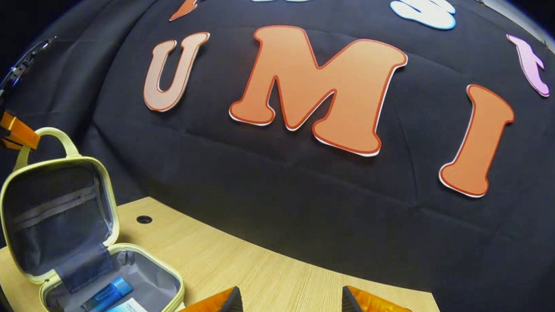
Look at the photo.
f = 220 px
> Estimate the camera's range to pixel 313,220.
Pixel 313,220 sits about 52.1cm away.
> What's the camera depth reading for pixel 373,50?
Roughly 42.3cm from the viewpoint.
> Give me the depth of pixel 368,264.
48.6cm.
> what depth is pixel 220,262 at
49.8cm, roughly.
